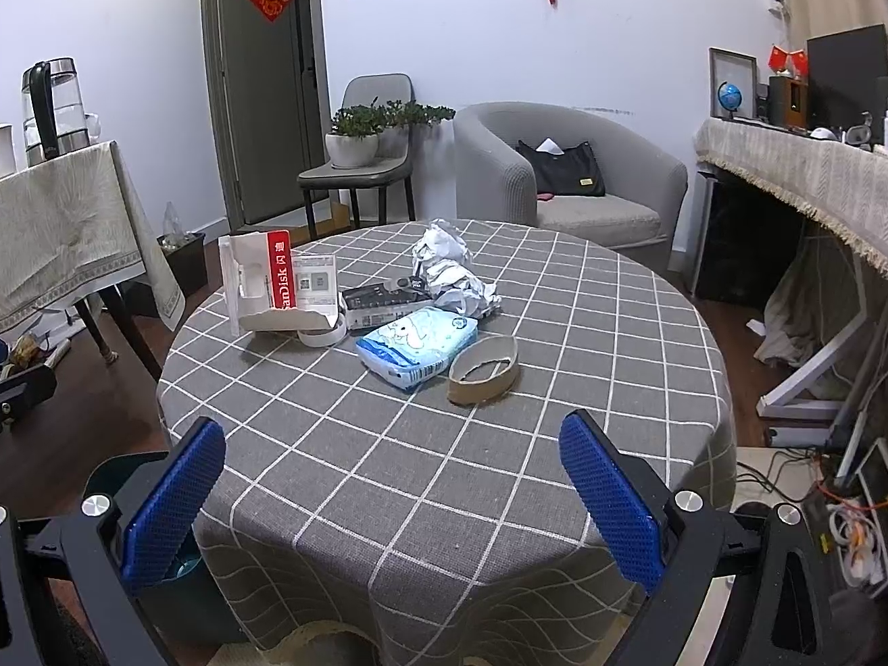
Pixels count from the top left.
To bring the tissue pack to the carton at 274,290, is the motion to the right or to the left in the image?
left
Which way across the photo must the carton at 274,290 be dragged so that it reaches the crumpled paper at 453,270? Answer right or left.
right
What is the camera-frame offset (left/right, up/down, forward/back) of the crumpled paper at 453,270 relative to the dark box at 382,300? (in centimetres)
right by 5.5, then up by 2.4, then back by 1.5
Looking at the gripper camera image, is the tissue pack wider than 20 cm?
No.
